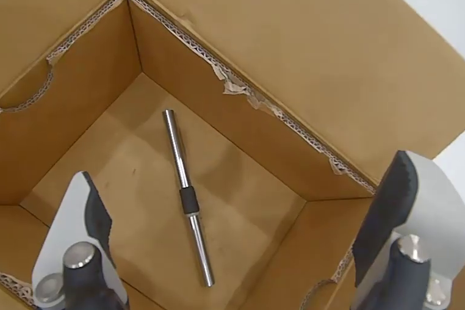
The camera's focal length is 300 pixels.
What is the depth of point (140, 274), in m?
0.345
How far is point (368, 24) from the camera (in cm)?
22.2
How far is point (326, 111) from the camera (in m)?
0.253
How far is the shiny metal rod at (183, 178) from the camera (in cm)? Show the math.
True span: about 21.8 cm
Opposite edges: (166, 110), (210, 286)
Apparent span = sqrt((210 - 166)^2 + (286 - 110)^2) = 181 px
Distance from the camera = focal length * true span / apparent span = 300 * 21.8 / 181 = 36.1 cm
